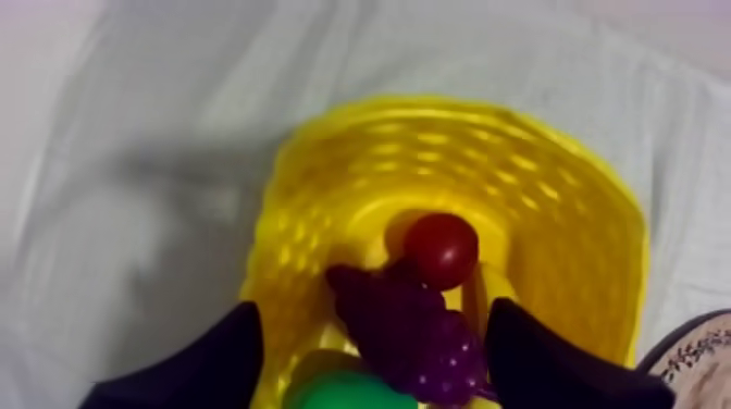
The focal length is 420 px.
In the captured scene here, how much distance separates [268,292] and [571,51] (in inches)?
12.57

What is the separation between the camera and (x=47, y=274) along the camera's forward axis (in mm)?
288

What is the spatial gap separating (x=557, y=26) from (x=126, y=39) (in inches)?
15.80

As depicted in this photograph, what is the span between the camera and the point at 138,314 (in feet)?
0.932

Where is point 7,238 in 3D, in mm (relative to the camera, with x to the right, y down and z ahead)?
(-337, 29, 289)

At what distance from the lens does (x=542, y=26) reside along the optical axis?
32.9 centimetres

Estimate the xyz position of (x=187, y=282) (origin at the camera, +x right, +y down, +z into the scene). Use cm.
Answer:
(-13.2, 5.5, 28.9)

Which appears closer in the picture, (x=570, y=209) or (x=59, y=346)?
(x=570, y=209)

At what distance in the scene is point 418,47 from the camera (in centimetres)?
32.2

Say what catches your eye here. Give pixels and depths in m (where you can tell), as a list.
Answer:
- grapes (408, 332)
- red fruit (441, 248): 0.260 m
- basket (544, 196): 0.238 m
- green fruit (348, 392)

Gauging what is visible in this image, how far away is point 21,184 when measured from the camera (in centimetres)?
29.8

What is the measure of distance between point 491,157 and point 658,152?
0.687 ft

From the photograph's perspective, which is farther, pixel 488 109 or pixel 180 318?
pixel 180 318

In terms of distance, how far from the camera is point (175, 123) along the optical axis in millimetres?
313

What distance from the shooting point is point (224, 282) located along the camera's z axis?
0.289m

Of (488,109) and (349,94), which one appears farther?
(349,94)

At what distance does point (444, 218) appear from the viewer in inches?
10.61

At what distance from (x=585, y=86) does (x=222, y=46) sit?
314mm
